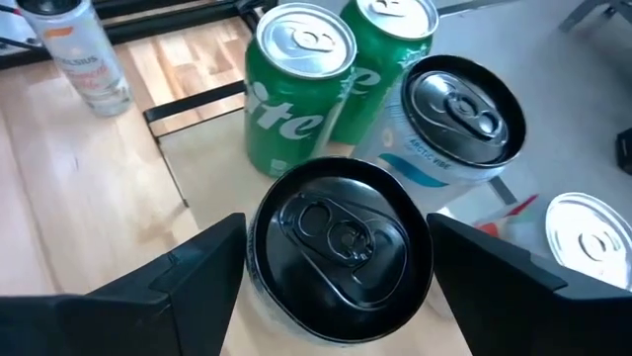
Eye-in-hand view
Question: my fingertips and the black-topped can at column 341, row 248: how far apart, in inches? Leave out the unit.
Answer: 0.8

